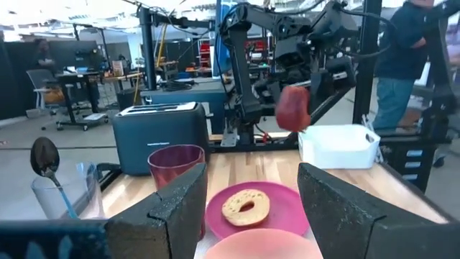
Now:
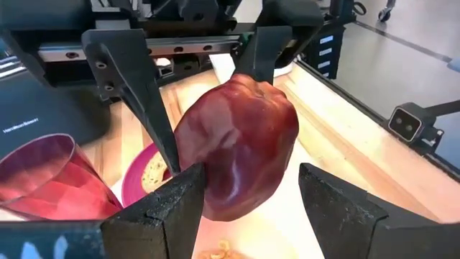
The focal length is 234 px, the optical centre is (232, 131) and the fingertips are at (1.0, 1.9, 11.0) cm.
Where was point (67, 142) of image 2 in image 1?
[197, 149]
